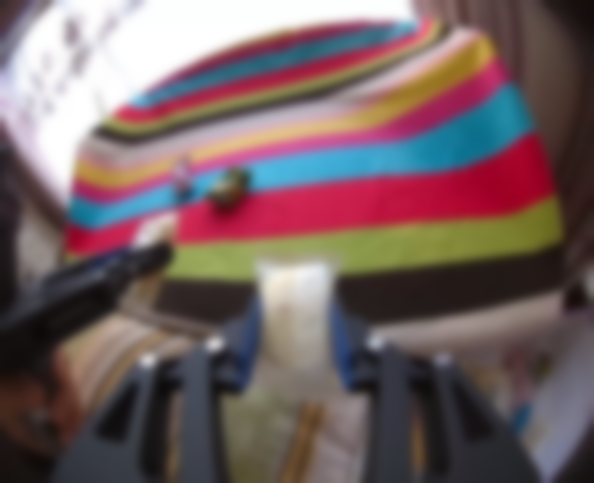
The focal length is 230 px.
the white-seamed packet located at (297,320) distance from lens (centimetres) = 10
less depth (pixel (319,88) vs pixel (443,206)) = pixel (443,206)
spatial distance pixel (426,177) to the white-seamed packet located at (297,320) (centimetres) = 20
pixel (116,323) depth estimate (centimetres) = 19
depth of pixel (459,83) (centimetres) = 18
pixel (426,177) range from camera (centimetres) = 21
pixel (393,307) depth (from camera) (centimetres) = 15
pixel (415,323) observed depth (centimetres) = 14
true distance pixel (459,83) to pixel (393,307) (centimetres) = 28
